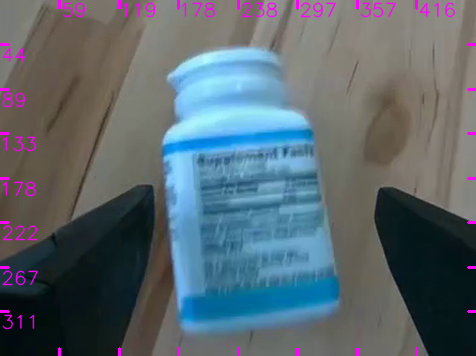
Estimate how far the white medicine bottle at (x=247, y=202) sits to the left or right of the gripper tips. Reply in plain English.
Best guess: 0.7cm left.

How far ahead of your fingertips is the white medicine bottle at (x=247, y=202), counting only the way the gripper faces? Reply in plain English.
Roughly 0.6cm.

